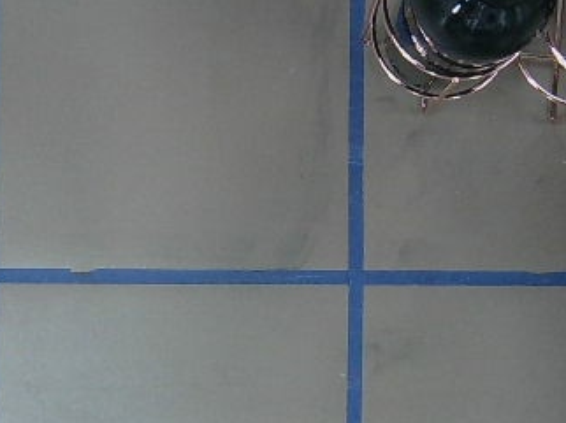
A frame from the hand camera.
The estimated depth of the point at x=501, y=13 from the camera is 14.7 inches.
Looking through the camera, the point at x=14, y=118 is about 21.7 inches away.
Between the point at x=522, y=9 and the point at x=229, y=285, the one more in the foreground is the point at x=522, y=9.
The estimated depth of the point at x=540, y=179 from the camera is 21.2 inches.
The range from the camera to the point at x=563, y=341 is 21.0 inches.
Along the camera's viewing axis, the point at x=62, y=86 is 21.7 inches out.
